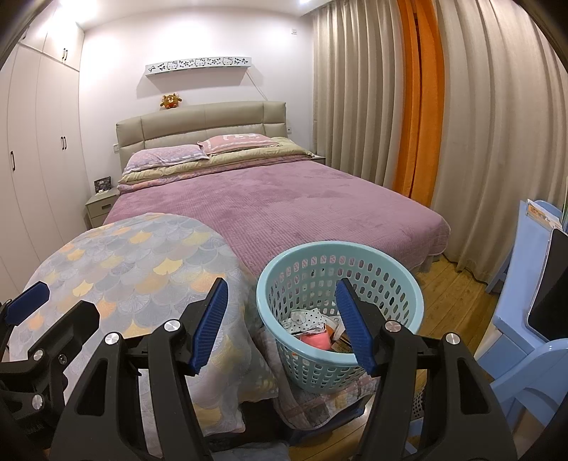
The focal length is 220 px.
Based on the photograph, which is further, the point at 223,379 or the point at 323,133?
the point at 323,133

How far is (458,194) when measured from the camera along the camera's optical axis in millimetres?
1226

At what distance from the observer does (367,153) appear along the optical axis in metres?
1.926

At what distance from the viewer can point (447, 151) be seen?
1214mm

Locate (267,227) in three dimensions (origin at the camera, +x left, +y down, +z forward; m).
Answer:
(0.063, -0.015, 0.846)

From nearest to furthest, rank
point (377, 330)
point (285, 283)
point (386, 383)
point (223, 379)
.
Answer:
1. point (386, 383)
2. point (377, 330)
3. point (223, 379)
4. point (285, 283)

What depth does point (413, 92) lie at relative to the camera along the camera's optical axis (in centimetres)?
126.5

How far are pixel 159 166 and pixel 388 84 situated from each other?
2.043m

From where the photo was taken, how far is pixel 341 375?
27.7 centimetres

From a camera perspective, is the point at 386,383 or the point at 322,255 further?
the point at 322,255

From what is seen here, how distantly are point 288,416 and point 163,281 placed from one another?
0.389 metres

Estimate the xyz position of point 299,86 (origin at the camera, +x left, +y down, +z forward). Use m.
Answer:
(-0.194, -1.843, 2.346)

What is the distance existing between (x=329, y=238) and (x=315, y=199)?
1.243 feet

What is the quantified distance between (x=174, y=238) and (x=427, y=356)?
0.455 m

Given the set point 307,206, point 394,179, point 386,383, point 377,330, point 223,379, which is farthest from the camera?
point 394,179

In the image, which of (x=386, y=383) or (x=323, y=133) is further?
(x=323, y=133)

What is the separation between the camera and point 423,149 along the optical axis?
139.7 centimetres

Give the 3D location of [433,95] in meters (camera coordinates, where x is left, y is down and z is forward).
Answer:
(-1.165, -1.053, 1.157)

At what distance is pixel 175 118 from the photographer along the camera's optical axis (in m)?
1.780

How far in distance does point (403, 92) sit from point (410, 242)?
140.0 centimetres

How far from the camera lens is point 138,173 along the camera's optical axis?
1.364 meters

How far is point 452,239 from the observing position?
1.357m

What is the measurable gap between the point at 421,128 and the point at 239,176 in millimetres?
1476
